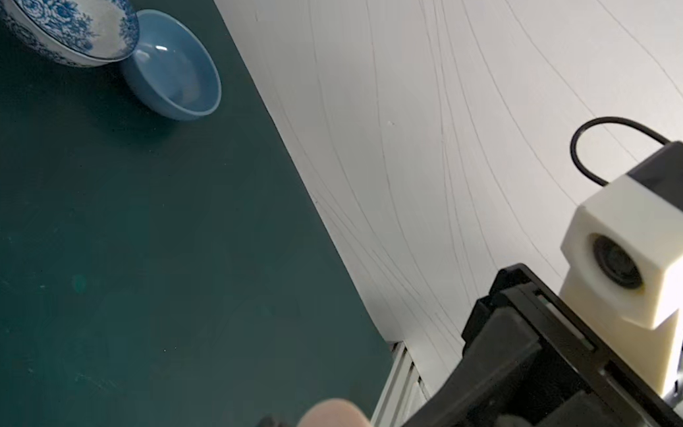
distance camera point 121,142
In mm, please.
451
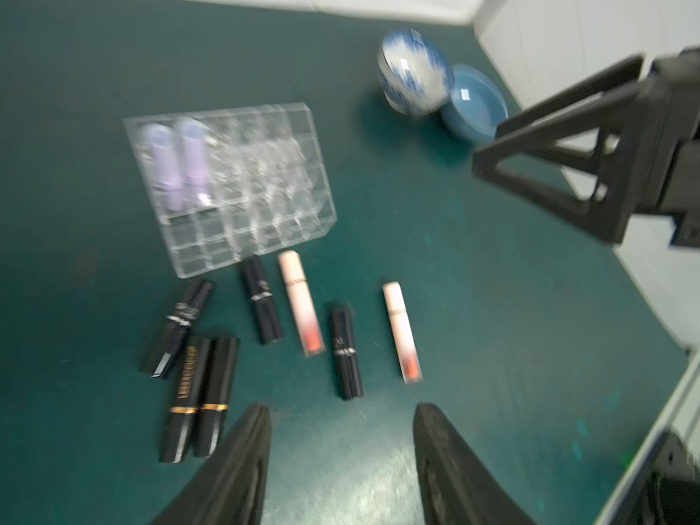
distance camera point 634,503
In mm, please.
352
